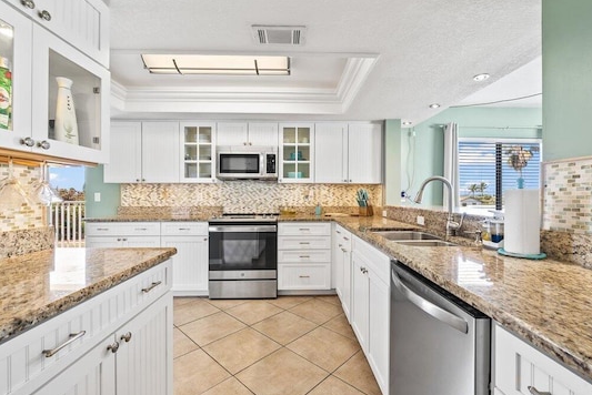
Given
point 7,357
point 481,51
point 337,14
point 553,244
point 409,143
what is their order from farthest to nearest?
point 409,143 > point 481,51 > point 337,14 > point 553,244 > point 7,357

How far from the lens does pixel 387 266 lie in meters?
1.55

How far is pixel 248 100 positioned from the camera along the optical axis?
3195mm

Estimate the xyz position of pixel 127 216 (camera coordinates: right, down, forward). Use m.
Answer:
(-2.19, 0.25, 3.57)

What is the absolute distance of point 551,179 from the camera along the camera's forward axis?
1343 mm

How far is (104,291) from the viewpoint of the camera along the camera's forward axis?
38.2 inches

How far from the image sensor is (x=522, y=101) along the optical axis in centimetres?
410

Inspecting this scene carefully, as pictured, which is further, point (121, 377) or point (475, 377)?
point (121, 377)

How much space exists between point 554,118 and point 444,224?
0.96 metres

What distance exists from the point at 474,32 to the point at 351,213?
2.57 metres

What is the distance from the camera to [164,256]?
4.57ft

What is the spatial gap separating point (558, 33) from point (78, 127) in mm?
2353

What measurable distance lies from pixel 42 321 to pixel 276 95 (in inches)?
114

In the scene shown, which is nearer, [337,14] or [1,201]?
[1,201]

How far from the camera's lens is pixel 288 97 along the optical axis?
10.5 ft

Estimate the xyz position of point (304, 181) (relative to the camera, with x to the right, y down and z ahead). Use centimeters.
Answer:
(12, -22, 366)

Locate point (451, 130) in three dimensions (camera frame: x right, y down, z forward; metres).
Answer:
(2.44, -1.06, 4.28)

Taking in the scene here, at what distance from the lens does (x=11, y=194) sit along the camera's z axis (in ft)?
3.83

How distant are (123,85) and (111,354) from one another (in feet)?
9.95

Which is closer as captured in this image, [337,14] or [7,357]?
[7,357]

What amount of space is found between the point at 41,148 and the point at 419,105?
3.22 metres

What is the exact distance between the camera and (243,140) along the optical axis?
3.57m

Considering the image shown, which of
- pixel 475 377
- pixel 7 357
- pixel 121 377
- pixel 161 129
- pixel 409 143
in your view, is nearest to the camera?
pixel 7 357
